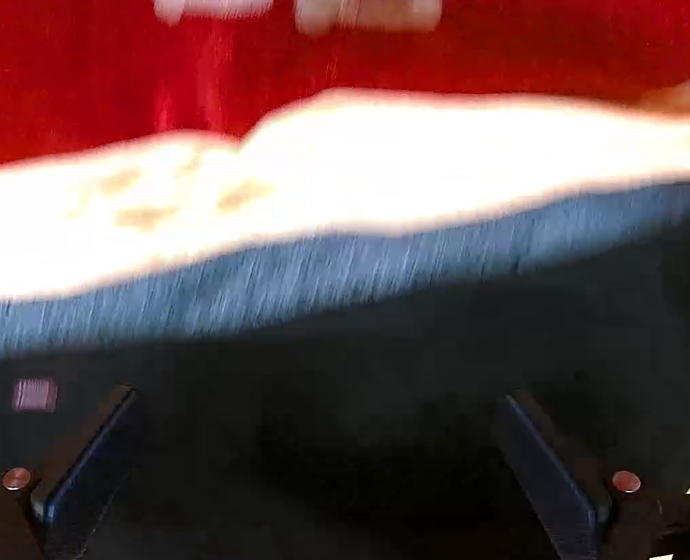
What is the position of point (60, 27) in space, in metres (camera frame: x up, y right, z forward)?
(0.124, -0.138, 0.141)

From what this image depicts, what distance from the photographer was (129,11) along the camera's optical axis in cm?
15.0

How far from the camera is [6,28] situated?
0.124m

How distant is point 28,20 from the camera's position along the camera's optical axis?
0.128m

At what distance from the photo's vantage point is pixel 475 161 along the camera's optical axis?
260mm

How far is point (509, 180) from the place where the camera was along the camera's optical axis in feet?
0.857

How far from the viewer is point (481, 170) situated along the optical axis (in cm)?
26.0

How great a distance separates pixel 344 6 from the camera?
0.178 meters

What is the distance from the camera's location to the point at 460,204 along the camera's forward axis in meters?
0.253

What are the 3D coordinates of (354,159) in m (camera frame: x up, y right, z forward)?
(0.073, 0.006, 0.248)

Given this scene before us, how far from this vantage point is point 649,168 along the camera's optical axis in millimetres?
284

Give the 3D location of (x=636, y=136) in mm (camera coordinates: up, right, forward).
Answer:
(124, 261, 289)
